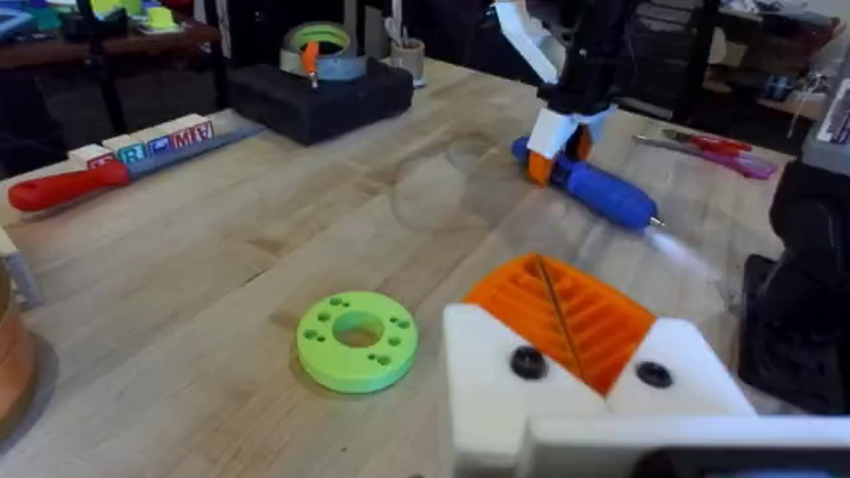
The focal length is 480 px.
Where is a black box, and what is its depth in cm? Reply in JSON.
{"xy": [319, 92], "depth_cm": 64.5}
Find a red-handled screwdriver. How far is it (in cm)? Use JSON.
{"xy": [80, 179], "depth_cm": 48.3}
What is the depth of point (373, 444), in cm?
30.9
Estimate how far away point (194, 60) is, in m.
3.066
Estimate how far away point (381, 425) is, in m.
0.320
